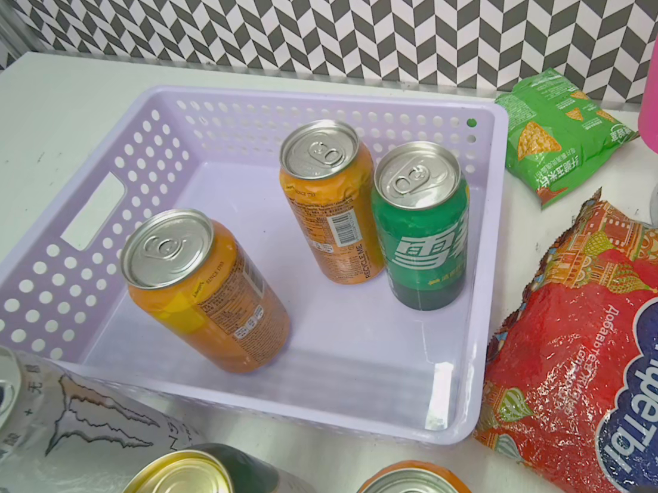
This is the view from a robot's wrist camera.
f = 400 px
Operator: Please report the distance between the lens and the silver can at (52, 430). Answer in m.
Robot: 0.196
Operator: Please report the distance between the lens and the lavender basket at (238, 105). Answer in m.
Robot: 0.401
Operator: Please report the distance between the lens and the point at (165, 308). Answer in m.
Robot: 0.254
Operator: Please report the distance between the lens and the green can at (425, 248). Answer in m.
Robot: 0.254
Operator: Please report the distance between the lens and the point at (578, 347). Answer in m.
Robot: 0.233
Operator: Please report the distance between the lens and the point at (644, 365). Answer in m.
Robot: 0.212
